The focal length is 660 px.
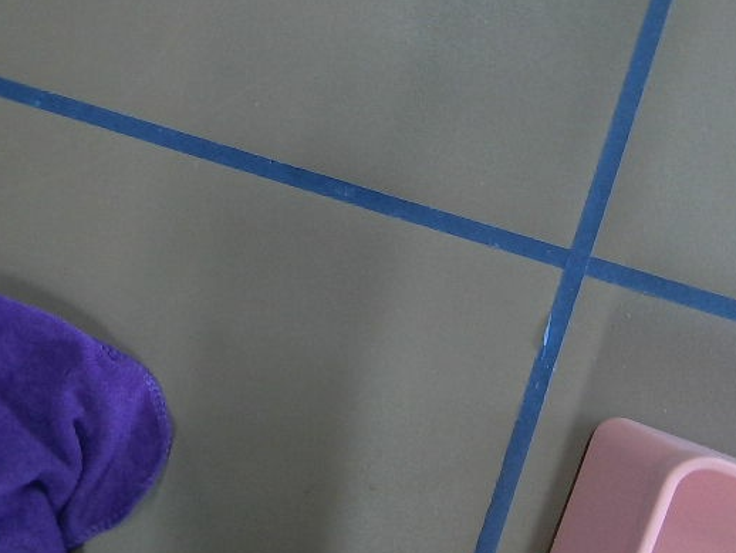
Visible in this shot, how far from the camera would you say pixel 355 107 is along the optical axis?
1.077 feet

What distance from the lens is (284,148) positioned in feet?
1.08

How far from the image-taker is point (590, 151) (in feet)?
1.07

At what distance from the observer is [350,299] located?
33.2 cm

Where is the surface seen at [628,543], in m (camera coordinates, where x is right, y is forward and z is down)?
(0.093, 0.241, 0.095)

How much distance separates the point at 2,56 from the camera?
0.33m

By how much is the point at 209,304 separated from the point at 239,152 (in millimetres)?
79

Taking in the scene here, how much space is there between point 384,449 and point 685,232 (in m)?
0.18

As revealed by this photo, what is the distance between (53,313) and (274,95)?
0.533ft

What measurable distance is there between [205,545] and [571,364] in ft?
0.68

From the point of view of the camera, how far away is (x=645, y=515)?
23.3cm

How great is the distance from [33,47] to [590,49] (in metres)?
0.28

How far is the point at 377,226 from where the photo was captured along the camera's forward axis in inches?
12.99

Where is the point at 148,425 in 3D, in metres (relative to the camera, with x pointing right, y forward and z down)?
(-0.111, 0.333, 0.076)

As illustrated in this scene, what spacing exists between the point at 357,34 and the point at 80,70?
14.4 centimetres

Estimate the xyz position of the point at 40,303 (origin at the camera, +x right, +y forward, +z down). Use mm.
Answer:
(-172, 342, 14)

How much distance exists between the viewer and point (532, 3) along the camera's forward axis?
323mm

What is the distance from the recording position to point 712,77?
32.2cm
